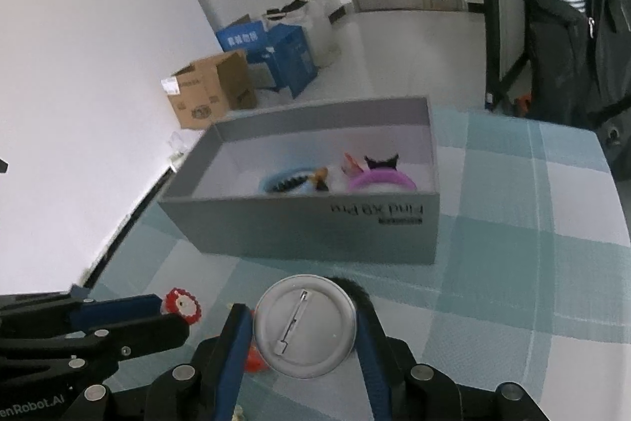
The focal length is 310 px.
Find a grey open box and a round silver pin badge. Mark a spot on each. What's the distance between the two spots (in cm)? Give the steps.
Grey open box: at (310, 226), depth ≈ 17.7 cm
Round silver pin badge: at (305, 334), depth ≈ 11.5 cm
Gap across the image ≈ 4.3 cm
Depth gap = 17.7 − 11.5 = 6.2 cm
Straight-line distance = √(gap across the image² + depth gap²) = √(4.3² + 6.2²) = 7.5 cm
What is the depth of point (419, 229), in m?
0.155
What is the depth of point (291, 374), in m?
0.112
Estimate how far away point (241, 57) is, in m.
0.894
